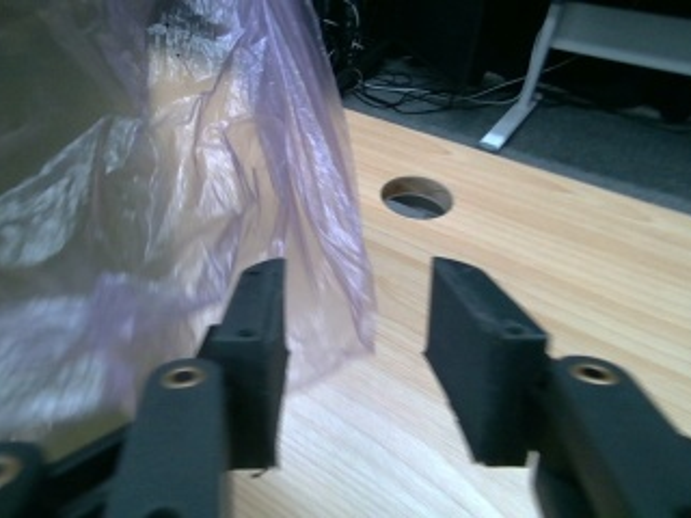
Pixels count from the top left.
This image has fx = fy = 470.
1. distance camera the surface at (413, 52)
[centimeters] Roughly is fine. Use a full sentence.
Seen from the camera, the surface at (413, 52) lies at a depth of 188 centimeters.
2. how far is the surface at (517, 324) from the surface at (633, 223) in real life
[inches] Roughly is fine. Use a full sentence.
The vector from the surface at (633, 223) to the surface at (517, 324) has a length of 12 inches.
